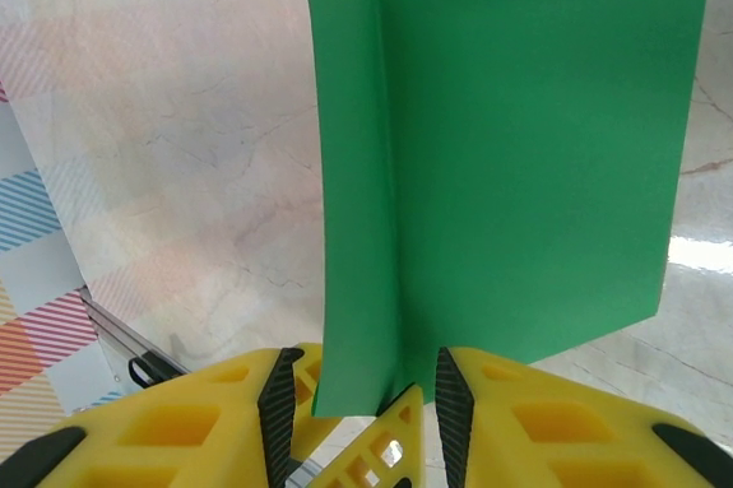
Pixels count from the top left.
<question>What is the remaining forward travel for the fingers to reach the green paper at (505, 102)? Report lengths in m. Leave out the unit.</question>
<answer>0.072</answer>
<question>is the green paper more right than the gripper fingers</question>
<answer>yes</answer>
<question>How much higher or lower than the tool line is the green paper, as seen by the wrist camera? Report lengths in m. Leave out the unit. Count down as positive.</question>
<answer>-0.030</answer>
